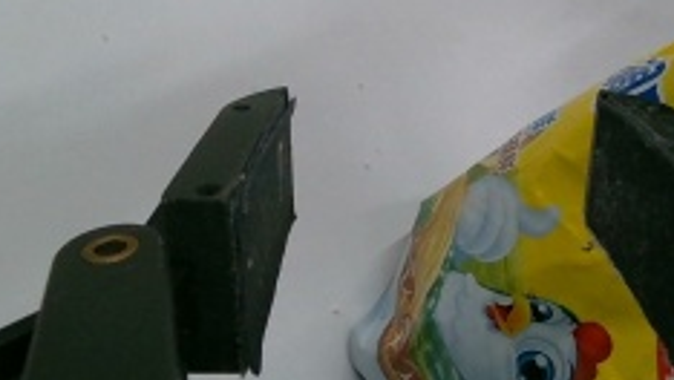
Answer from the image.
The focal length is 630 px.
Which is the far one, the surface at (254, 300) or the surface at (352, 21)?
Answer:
The surface at (352, 21)
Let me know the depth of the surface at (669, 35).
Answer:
Roughly 37.6 cm
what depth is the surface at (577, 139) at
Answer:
Roughly 15.9 cm
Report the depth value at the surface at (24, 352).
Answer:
Roughly 7.2 cm
